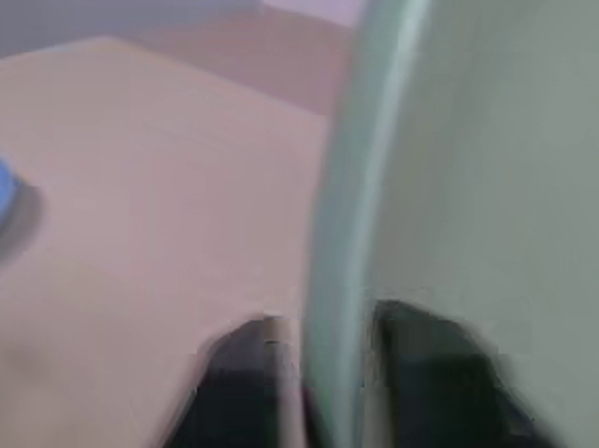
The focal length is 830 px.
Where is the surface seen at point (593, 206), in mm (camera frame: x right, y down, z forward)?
(46, -3, 134)

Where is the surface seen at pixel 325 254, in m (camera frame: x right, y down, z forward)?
(0.002, 0.003, 0.079)

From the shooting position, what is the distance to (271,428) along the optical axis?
6.9cm

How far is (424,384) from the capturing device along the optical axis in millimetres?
72

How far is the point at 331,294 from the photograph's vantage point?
78mm

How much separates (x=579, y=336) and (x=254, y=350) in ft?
0.272

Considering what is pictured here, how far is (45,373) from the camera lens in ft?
1.162

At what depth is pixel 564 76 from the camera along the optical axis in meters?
0.120

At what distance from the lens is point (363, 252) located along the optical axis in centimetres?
7.7

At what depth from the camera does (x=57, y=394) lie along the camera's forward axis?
341 millimetres

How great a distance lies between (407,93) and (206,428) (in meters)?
0.034

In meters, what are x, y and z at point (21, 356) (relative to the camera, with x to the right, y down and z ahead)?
(-0.125, 0.060, 0.364)

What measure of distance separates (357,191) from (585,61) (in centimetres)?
6.3

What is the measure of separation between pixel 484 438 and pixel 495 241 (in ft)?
0.174

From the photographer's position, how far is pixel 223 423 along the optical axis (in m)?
0.070

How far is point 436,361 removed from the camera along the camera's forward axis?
74 millimetres

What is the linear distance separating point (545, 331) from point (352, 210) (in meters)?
0.069
